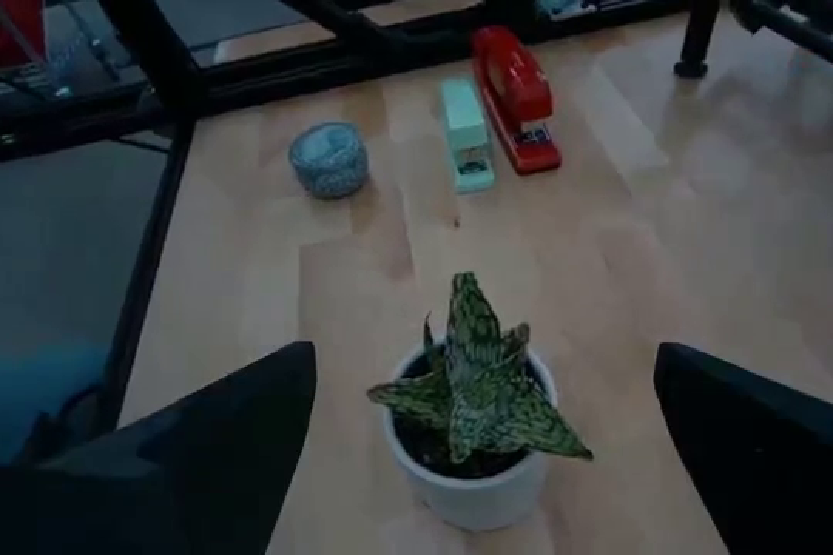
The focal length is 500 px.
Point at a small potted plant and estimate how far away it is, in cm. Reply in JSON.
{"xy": [474, 423], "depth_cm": 18.8}
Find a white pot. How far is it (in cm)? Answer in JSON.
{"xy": [485, 503], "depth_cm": 21.1}
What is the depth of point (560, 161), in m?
0.402
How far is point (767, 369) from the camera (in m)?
0.274
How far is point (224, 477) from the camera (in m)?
0.070
